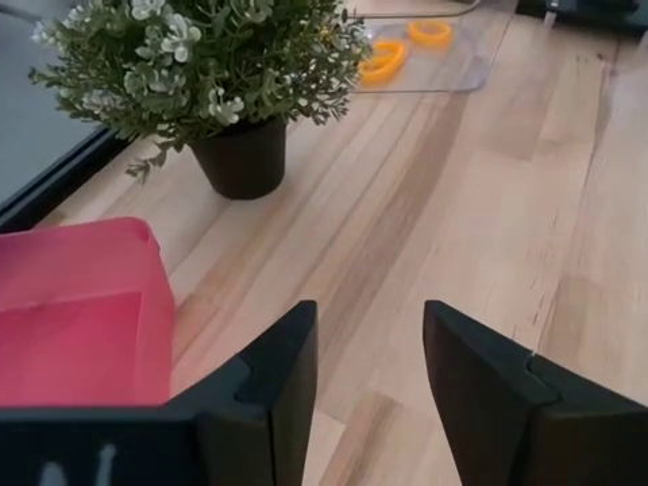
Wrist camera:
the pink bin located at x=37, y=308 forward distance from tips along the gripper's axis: 7 in.
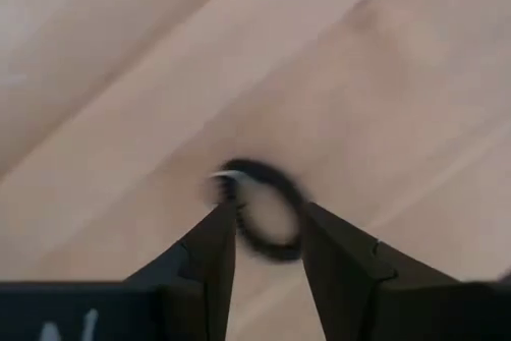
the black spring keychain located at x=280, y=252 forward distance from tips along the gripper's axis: 2 in.
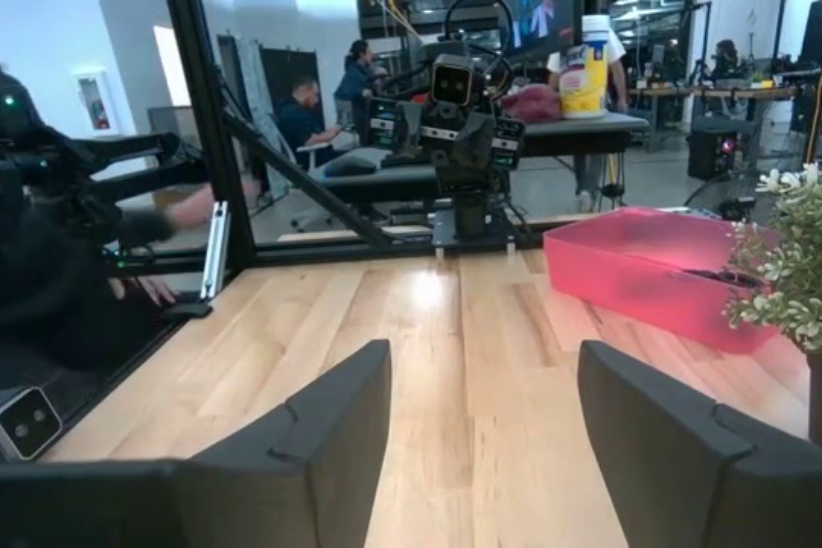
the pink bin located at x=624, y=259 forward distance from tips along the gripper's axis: 15 in.
